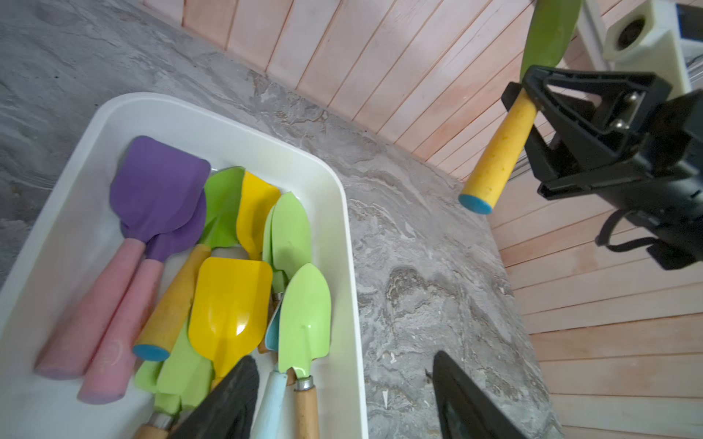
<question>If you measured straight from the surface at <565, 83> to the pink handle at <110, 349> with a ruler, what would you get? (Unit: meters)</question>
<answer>0.355 meters</answer>
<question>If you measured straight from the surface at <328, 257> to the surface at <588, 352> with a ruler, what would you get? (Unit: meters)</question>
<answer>0.720 meters</answer>
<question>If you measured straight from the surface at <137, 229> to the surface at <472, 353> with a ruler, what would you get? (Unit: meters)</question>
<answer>0.552 meters</answer>
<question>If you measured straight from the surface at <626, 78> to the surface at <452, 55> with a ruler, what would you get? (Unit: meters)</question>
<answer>0.392 meters</answer>
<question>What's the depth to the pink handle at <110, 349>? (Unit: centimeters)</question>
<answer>17.2 centimeters</answer>
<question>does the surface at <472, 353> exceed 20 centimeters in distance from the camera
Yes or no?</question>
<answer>yes</answer>
